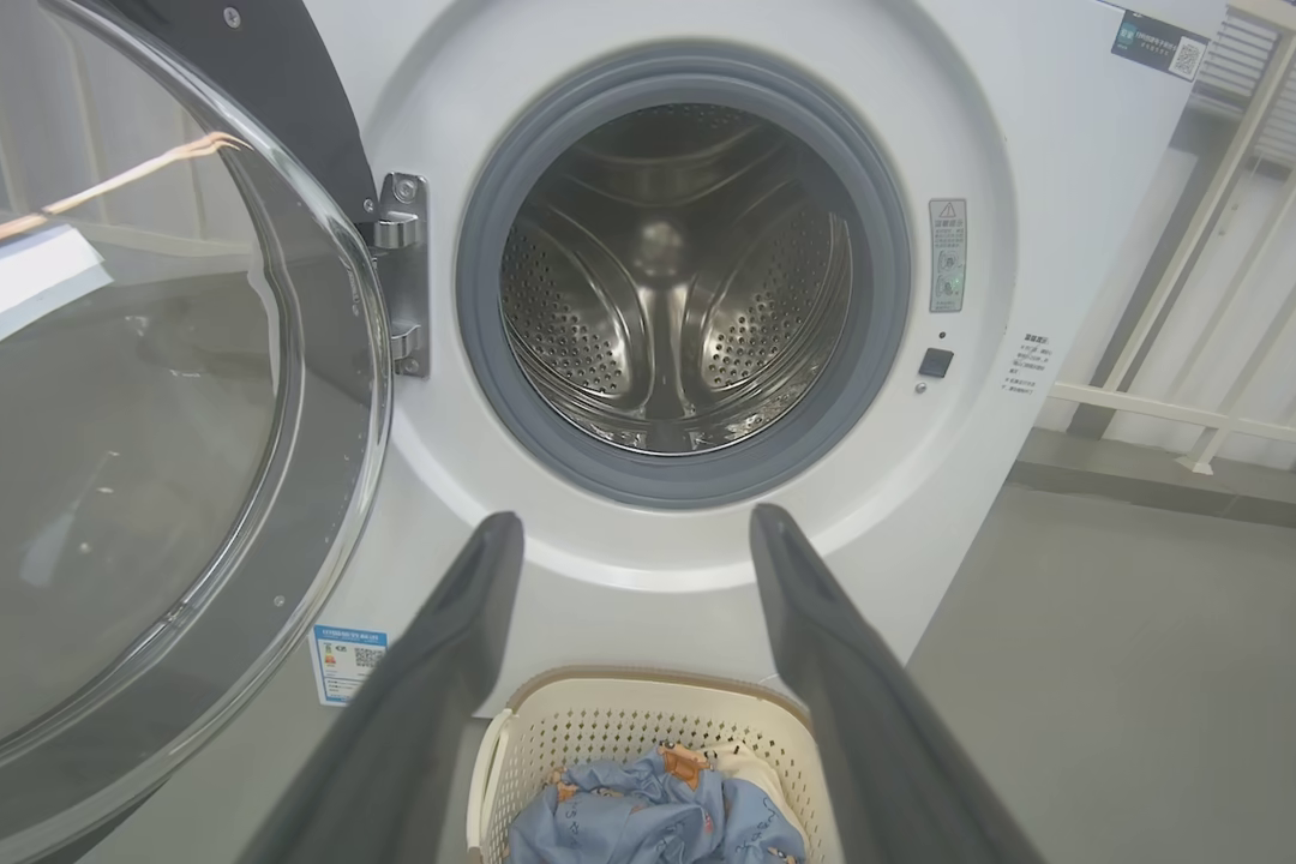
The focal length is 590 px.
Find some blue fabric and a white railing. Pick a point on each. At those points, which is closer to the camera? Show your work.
Blue fabric: pixel (666, 823), depth ≈ 48.5 cm
White railing: pixel (1221, 418), depth ≈ 143.1 cm
Compare the depths: 48.5 < 143.1
Answer: blue fabric
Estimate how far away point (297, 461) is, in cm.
30.8
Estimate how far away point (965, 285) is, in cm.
43.9
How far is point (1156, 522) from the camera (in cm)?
139.2
